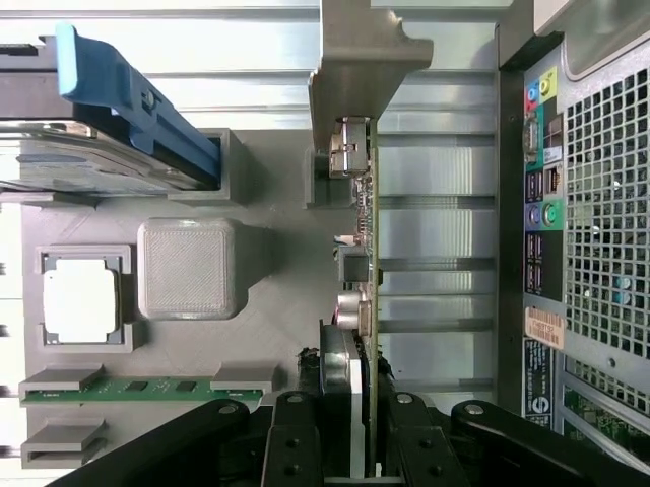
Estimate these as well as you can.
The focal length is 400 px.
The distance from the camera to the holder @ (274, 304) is 250 mm.
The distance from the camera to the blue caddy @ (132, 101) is 109 mm.
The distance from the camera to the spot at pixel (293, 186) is 248 mm.
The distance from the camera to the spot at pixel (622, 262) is 162 mm.
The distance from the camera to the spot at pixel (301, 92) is 252 mm.
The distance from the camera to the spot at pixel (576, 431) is 223 mm.
